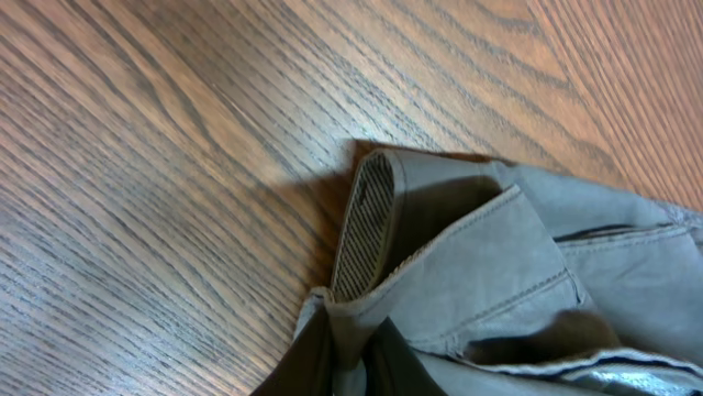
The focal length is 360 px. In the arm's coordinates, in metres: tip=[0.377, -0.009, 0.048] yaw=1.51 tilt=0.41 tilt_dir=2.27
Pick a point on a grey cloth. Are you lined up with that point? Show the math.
Grey cloth: at (584, 319)
Going straight down, the gripper lands at: (309, 257)
Gap right in the picture ≈ 0.151 m
Gap up in the picture ≈ -0.049 m
Picture right, in the arm's axes = (cos(yaw), sin(yaw)) = (cos(1.51), sin(1.51)) = (0.061, 0.998)
Picture up, in the arm's axes = (-sin(yaw), cos(yaw)) = (-0.998, 0.061)
Move = gap right × picture right + gap up × picture up = 0.151 × (0.061, 0.998) + (-0.049) × (-0.998, 0.061) = (0.058, 0.148) m
New position = tip + move = (0.377, -0.009) + (0.058, 0.148) = (0.435, 0.139) m
Distance to move = √(0.058² + 0.148²) = 0.159 m
Lined up (within 0.02 m)? 0.159 ≥ 0.02, so no
